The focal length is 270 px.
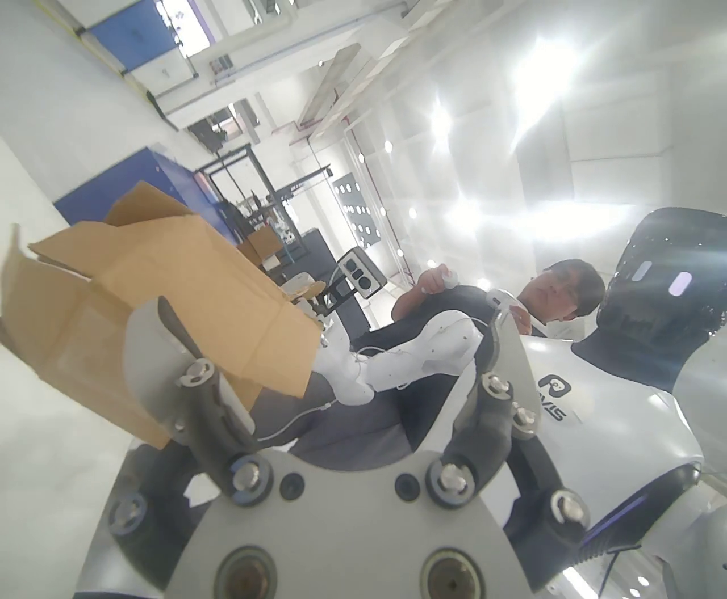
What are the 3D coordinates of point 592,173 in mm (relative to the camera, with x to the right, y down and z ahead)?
(3564, -1863, 3824)

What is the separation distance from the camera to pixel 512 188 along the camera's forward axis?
15.571 feet

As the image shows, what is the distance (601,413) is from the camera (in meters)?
0.29

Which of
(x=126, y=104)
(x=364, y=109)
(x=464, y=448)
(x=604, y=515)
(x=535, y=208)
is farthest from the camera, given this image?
(x=364, y=109)

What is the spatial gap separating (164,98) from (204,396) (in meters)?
6.55

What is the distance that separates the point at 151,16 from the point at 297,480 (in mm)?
5359

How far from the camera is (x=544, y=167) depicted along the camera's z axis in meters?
4.18

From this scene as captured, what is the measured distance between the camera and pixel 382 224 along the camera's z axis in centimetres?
765.9

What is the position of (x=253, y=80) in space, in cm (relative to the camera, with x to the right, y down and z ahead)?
(-177.8, -387.7, 463.0)

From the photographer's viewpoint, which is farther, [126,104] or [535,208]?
[535,208]

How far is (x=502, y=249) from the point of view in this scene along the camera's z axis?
17.859ft

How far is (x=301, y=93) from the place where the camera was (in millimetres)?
6280

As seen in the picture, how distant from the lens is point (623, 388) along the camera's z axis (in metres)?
0.32

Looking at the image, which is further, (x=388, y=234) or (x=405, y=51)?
(x=388, y=234)

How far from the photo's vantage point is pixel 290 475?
0.06 meters

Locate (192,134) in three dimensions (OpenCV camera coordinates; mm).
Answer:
(-3617, -3703, 5918)

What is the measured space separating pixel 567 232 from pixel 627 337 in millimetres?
5152

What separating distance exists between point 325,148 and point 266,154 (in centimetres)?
158.2

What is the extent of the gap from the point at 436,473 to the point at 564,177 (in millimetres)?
5480

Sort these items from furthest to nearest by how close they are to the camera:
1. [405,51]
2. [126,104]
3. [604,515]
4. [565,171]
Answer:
[405,51] → [565,171] → [126,104] → [604,515]

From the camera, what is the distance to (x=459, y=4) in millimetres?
4013

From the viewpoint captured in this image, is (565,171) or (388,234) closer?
(565,171)

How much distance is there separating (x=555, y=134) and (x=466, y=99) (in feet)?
5.54
